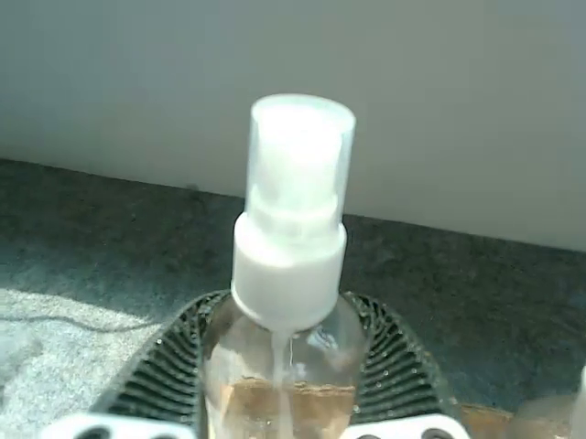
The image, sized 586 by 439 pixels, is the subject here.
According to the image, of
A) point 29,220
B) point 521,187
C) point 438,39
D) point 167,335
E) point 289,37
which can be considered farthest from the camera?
point 29,220

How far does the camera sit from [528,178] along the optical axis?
241 millimetres

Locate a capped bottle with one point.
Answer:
[291,265]

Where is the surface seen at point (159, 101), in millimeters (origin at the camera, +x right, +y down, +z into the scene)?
(-99, -81, 284)

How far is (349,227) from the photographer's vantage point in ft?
0.960

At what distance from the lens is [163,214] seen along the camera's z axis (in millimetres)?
315

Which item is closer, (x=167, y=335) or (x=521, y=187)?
(x=167, y=335)

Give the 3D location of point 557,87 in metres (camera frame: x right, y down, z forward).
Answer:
(0.124, -0.065, 0.203)

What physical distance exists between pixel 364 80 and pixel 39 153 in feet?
0.977

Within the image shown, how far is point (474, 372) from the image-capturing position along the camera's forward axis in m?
0.214

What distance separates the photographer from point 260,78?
0.814 ft

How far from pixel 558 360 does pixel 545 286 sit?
4.8cm

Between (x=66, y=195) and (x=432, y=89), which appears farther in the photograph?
(x=66, y=195)

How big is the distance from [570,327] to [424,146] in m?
0.129

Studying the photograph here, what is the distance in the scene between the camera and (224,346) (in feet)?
0.326

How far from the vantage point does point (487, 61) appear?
204 millimetres

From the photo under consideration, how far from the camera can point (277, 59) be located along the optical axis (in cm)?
23.6
